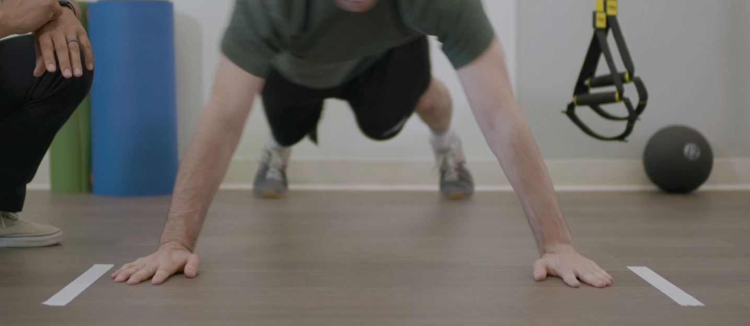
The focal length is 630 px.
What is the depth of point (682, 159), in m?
2.684
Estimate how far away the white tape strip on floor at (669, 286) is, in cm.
122.0
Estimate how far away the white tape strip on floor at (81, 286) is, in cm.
120.1
